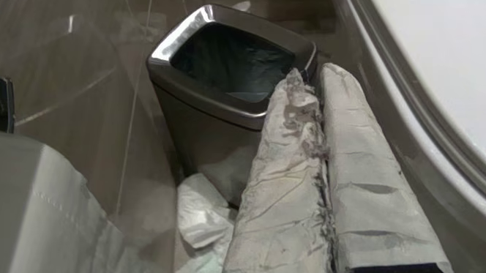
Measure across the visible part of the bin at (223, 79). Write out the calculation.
Physical span ≈ 27.8 cm
Opposite edges: (177, 156), (261, 19)
Span in the image = √((261 − 177)² + (156 − 19)²) = 161 px
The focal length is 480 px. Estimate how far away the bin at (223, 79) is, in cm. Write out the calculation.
Distance from the camera = focal length × physical span ÷ span in the image = 480 × 27.8 ÷ 161 = 82.9 cm
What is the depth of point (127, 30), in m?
0.700
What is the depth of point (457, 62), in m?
0.448
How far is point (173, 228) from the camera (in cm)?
80.6
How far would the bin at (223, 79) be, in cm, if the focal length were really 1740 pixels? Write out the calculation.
Distance from the camera = focal length × physical span ÷ span in the image = 1740 × 27.8 ÷ 161 = 300.4 cm
